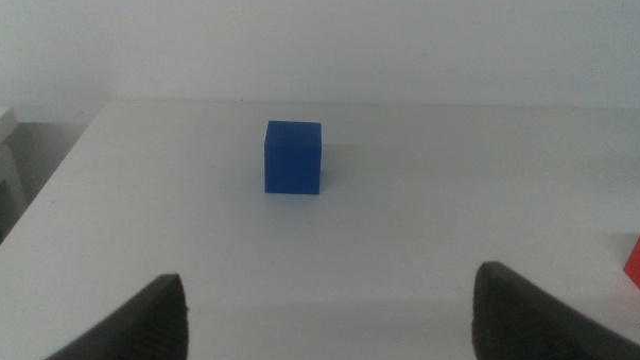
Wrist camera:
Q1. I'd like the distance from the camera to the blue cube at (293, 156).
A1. 0.416 m

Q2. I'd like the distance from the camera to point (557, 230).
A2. 0.411 m

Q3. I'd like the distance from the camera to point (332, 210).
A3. 0.424 m

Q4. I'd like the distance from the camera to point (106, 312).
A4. 0.312 m

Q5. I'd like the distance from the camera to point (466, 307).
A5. 0.331 m

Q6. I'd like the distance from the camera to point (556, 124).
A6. 0.613 m

